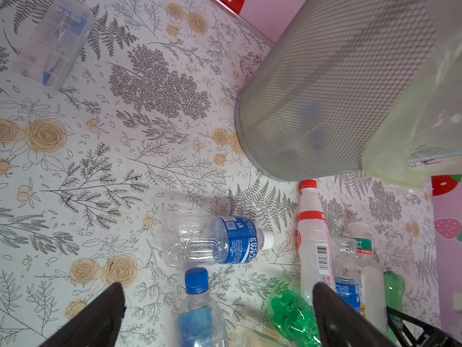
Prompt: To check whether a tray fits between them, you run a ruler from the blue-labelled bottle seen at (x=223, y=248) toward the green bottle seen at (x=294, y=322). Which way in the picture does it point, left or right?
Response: right

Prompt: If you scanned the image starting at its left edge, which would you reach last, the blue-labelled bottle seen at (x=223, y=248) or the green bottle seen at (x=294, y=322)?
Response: the green bottle

